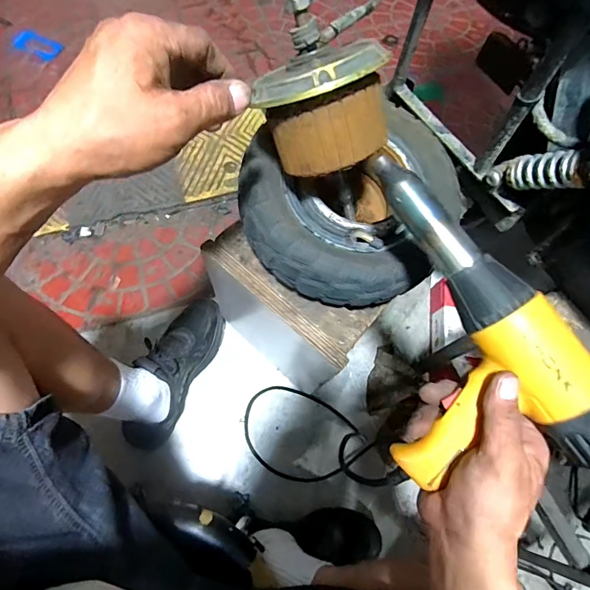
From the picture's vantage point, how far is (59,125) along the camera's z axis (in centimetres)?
22.1

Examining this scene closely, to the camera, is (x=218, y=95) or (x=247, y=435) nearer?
(x=218, y=95)

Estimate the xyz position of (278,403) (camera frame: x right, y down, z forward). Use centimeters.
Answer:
(-3.2, 20.5, 73.4)

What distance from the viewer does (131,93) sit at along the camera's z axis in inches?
8.92

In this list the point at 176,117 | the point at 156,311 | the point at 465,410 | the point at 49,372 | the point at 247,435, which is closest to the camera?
the point at 176,117

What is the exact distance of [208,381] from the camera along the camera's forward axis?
73.8cm

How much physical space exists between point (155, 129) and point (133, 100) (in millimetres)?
18

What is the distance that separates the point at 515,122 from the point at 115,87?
0.37 meters

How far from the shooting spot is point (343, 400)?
755 millimetres

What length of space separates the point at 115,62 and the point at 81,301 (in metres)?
0.67

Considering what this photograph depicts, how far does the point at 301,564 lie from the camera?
0.51m

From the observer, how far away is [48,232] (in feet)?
2.74

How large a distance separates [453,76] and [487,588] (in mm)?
1184

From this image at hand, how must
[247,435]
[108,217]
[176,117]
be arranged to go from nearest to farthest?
[176,117] < [247,435] < [108,217]

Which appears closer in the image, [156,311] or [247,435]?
[247,435]

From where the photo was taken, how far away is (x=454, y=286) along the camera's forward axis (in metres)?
0.32

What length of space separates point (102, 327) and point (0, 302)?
18.23 inches

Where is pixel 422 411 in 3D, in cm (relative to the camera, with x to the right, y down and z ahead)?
(10.7, 9.9, 33.1)

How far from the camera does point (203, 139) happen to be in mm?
946

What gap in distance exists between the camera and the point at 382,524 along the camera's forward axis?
0.68m

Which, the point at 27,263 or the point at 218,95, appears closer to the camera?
the point at 218,95

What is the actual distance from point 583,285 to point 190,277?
65.7 cm

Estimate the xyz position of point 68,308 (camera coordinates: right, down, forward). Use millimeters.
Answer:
(-457, 28, 778)
